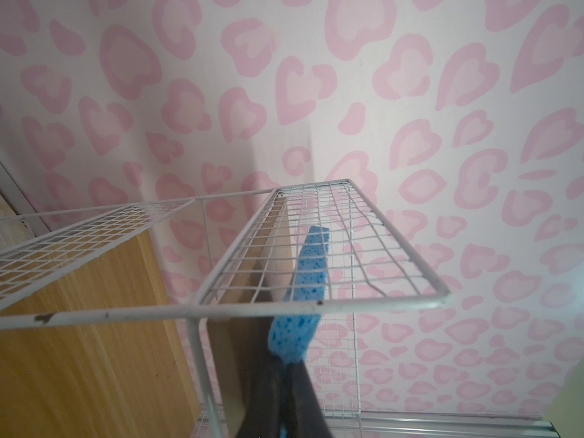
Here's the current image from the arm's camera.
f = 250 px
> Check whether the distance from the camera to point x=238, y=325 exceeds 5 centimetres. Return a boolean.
true
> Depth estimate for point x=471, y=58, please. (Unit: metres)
I'd estimate 0.276 metres.
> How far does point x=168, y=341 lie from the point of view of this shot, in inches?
11.7 inches from the camera.
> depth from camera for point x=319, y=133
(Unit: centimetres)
Somewhere near 31.9 centimetres.
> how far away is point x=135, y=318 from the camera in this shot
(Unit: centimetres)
It's 8.0 centimetres away.
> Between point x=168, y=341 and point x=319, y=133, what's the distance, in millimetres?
Looks like 312 millimetres.
